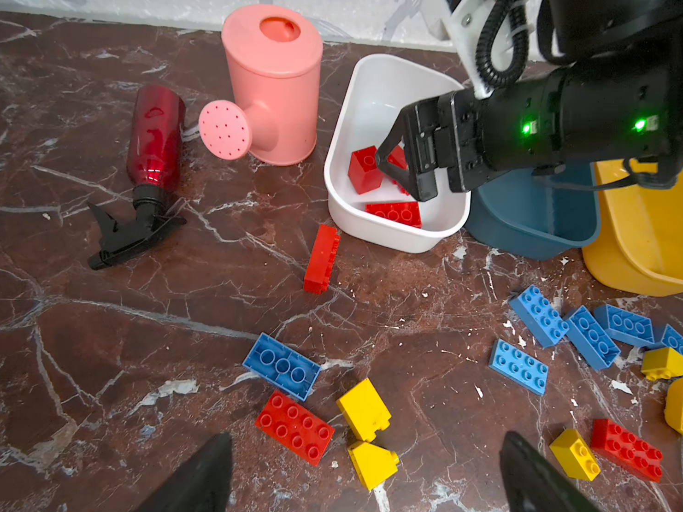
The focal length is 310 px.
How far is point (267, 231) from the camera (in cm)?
35.3
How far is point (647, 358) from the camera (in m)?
0.390
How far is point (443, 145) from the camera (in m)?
0.230
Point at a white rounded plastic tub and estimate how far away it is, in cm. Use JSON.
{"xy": [390, 81], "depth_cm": 43.2}
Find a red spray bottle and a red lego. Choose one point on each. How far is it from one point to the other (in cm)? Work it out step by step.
Red spray bottle: pixel (160, 108), depth ≈ 33.1 cm
Red lego: pixel (285, 421), depth ≈ 27.1 cm
Gap across the image ≈ 32.2 cm
Depth gap = 33.1 - 27.1 = 6.0 cm
Distance = √(gap across the image² + depth gap²) = √(32.2² + 6.0²) = 32.8 cm
